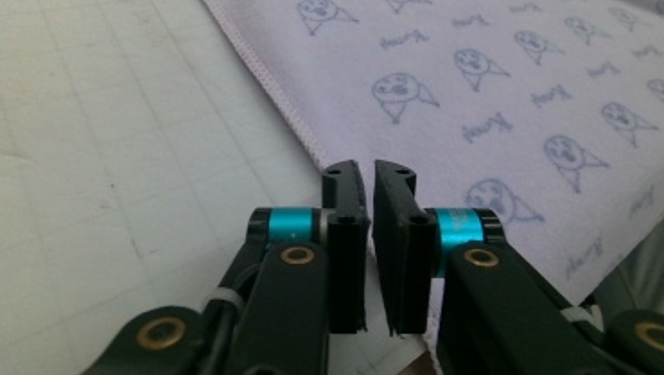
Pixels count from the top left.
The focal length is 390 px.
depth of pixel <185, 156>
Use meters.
~0.125m
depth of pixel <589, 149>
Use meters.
~0.176m
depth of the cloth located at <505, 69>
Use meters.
~0.199m
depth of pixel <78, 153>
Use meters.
~0.116m
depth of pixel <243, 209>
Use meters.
~0.120m
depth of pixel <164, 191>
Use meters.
~0.116m
